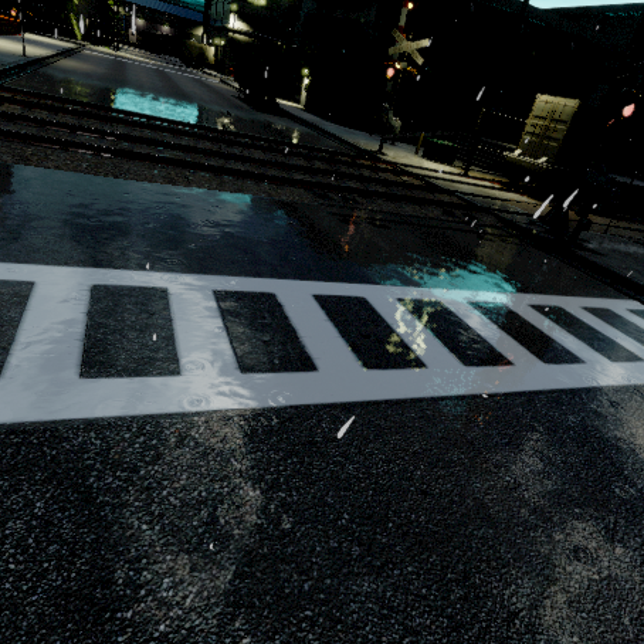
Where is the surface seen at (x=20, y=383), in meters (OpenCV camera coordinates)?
(-2.44, 0.50, 3.72)

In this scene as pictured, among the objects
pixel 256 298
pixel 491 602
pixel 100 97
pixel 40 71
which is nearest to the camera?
pixel 491 602

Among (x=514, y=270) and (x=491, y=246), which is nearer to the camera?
(x=514, y=270)

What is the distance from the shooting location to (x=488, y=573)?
3.05 meters

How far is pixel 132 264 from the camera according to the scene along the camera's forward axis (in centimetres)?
612

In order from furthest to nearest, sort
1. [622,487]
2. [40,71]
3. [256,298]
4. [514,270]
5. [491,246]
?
[40,71] > [491,246] > [514,270] > [256,298] > [622,487]

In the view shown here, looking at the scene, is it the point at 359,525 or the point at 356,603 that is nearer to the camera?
the point at 356,603

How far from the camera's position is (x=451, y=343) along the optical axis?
6084 mm

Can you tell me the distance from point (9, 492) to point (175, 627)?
1387 millimetres

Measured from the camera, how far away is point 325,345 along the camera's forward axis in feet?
17.5

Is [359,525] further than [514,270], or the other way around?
[514,270]

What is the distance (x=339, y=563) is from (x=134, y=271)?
4.54m

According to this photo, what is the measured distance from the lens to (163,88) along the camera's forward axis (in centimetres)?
3070

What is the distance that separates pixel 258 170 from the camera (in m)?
13.1

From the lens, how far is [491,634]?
8.81 ft

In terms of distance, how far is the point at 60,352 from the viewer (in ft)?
13.7

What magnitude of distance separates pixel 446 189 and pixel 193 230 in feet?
36.6

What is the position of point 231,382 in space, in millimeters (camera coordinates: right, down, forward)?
(-855, 577, 4327)

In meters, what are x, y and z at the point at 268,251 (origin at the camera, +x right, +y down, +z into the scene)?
(-0.89, -1.18, 7.68)

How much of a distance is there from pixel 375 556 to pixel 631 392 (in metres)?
4.87

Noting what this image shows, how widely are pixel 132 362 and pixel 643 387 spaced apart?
6.51 m

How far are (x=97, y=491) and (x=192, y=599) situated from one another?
0.99 m

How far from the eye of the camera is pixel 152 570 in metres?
2.61
